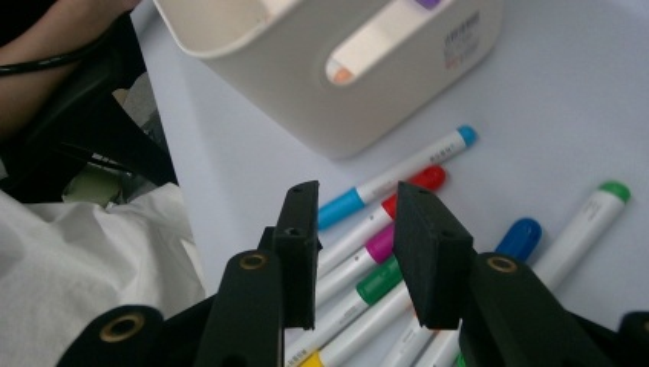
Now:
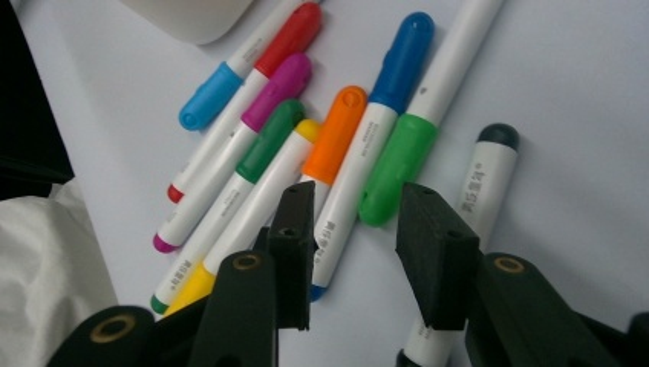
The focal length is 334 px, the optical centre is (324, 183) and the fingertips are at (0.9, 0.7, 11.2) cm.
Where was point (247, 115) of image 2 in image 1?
[371, 245]
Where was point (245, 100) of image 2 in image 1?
[370, 231]
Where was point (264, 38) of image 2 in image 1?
[393, 182]
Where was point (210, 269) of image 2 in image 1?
[324, 362]
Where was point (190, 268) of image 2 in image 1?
[305, 355]
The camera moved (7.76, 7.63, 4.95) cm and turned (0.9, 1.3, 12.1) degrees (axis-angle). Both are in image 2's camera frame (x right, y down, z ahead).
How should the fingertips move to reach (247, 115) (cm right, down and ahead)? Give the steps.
Same point in image 1: (371, 245)
Lens distortion: small
With the camera's turn undone = (371, 245) rotated by (-0.9, -1.3, -12.1) degrees = (376, 240)
Disparity in x = 376 - 247 = 129 px
Pixels from centre = 376 - 324 = 52 px
Depth = (focal length * move right - pixels from centre * move ahead) / disparity = (334 * 7.76 - 52 * 4.95) / 129 = (2591.84 - 257.4) / 129 = 2334.44 / 129 = 18.1 cm
Right of the camera = (x - centre x) * depth / focal length = (247 - 324) * 18.1 / 334 = -4.2 cm
Down from the camera = (y - centre y) * depth / focal length = (115 - 183) * 18.1 / 334 = -3.7 cm
From the fingertips = (right, down, depth) - fingertips = (-4.2, -3.7, 18.1) - (0.9, 0.7, 11.2) = (-5.1, -4.4, 6.9) cm
Between the fingers? no
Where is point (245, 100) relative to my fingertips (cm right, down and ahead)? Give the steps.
Same point in image 1: (370, 231)
Lens distortion: small
With the camera's turn undone = (370, 231) rotated by (-0.9, -1.3, -12.1) degrees = (372, 226)
Disparity in x = 372 - 245 = 127 px
Pixels from centre = 372 - 324 = 48 px
Depth = (focal length * move right - pixels from centre * move ahead) / disparity = (334 * 7.76 - 48 * 4.95) / 127 = (2591.84 - 237.6) / 127 = 2354.24 / 127 = 18.5 cm
Right of the camera = (x - centre x) * depth / focal length = (245 - 324) * 18.5 / 334 = -4.4 cm
Down from the camera = (y - centre y) * depth / focal length = (100 - 183) * 18.5 / 334 = -4.6 cm
From the fingertips = (right, down, depth) - fingertips = (-4.4, -4.6, 18.5) - (0.9, 0.7, 11.2) = (-5.3, -5.3, 7.3) cm
Between the fingers? no
